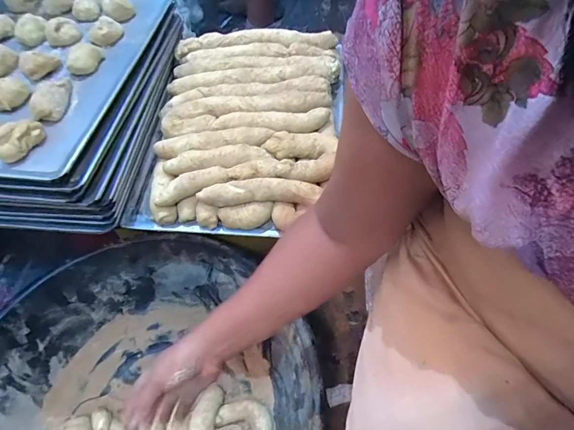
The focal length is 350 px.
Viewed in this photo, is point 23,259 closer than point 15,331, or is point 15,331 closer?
point 15,331

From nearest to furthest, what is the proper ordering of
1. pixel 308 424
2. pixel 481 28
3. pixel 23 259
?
pixel 481 28 → pixel 308 424 → pixel 23 259

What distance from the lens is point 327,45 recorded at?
2.172 ft

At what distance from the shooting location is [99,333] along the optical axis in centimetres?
71.9

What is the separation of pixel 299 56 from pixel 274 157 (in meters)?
0.228

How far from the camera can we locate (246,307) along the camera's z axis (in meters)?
0.414

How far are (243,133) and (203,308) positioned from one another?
1.314ft

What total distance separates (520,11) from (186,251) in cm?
63.5

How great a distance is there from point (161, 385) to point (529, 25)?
45.8cm

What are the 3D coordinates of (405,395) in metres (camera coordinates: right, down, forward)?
(0.091, 0.139, 0.270)

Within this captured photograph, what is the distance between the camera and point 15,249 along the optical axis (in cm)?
85.2

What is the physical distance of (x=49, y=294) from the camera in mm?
634

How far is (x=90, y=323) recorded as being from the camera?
70.8cm

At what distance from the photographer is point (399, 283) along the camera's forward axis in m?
0.362

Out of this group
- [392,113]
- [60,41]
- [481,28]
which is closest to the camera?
[481,28]

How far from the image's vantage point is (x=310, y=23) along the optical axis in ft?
4.501

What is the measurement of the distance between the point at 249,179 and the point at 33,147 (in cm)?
26.6

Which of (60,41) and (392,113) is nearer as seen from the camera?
(392,113)

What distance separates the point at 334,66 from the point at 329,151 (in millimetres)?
226

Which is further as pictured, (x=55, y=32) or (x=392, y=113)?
(x=55, y=32)

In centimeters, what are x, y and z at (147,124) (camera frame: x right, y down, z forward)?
(-22.5, -14.6, 56.9)

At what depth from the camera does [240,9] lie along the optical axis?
142.5 centimetres

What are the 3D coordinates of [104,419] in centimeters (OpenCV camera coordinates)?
(-31.3, 35.0, 60.2)
